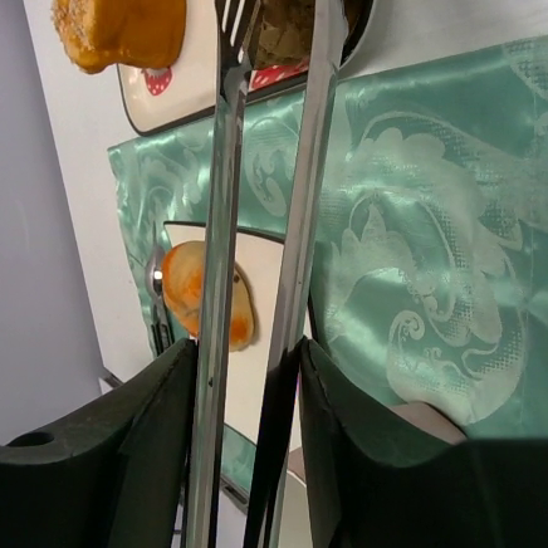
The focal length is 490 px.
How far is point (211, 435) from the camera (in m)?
0.137
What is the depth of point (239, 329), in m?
0.424
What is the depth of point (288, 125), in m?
0.335
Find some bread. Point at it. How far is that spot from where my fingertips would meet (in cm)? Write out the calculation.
Where the fingertips would meet: at (248, 348), depth ≈ 14.9 cm
Bread: at (131, 25), depth ≈ 39.7 cm
Forward = object depth − fingertip depth = 39.7 − 14.9 = 24.8 cm
Right of the fingertips ≈ -10.6 cm
Down from the fingertips ≈ -23.5 cm
Total distance = √(forward² + right² + down²) = √(24.8² + (-10.6)² + (-23.5)²) = 35.8 cm
